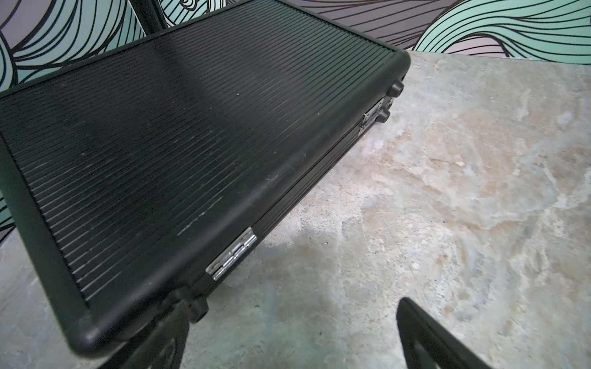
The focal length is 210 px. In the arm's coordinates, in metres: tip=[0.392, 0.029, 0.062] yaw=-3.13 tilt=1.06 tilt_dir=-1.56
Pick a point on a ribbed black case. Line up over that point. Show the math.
Ribbed black case: pixel (191, 144)
Spot straight below the gripper: (292, 315)
Error right in the image ≈ -0.067 m
Error up in the image ≈ 0.090 m
Image right, in the arm's axes = (cos(yaw), sin(yaw)) = (cos(-3.13), sin(-3.13)) = (-1.000, -0.012)
Image up, in the arm's axes = (-sin(yaw), cos(yaw)) = (0.012, -1.000)
Move = error right * image right + error up * image up = -0.067 * (-1.000, -0.012) + 0.090 * (0.012, -1.000) = (0.068, -0.089) m
Target = tip + move = (0.392, 0.029) + (0.068, -0.089) = (0.460, -0.060) m
Distance to move = sqrt(0.068^2 + (-0.089)^2) = 0.112 m
Lined up to begin with (within 0.02 m)? 0.112 >= 0.02, so no
